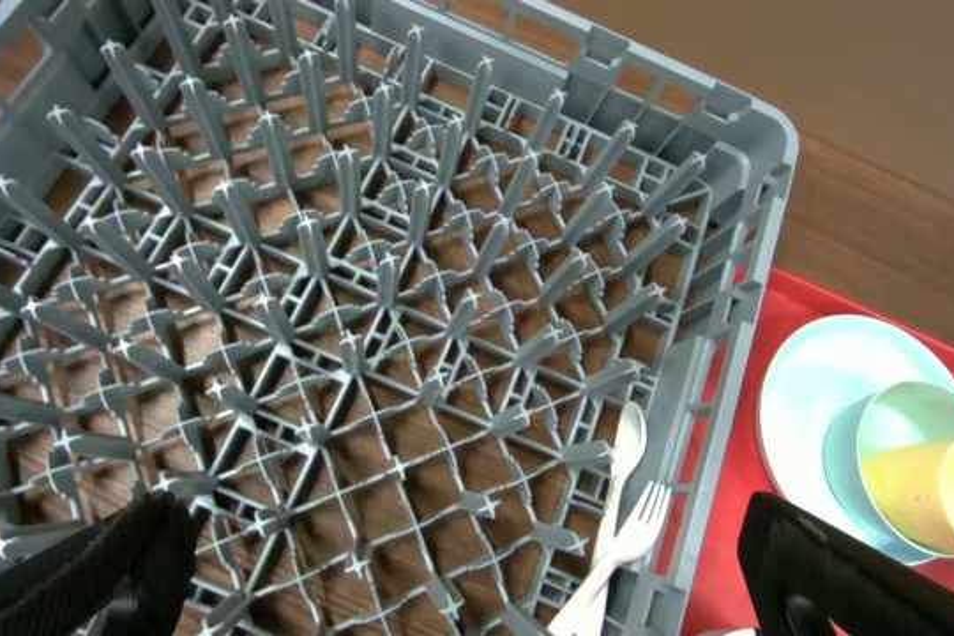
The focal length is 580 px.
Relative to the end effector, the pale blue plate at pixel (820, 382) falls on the right.
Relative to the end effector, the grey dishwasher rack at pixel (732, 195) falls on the right.
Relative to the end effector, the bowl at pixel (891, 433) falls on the right.
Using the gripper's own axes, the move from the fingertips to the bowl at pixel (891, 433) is 11.8 inches to the right, 7.0 inches down and 10.0 inches forward.
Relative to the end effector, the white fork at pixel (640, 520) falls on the right.
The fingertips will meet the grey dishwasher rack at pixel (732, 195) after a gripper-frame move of 8.1 inches to the right, 1.5 inches down and 14.7 inches forward.
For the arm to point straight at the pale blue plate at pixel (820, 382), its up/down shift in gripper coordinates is 6.7 inches down.
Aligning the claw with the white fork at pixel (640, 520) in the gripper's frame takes 4.0 inches to the right and 7.1 inches down.
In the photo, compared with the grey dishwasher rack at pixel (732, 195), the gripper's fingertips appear lower.
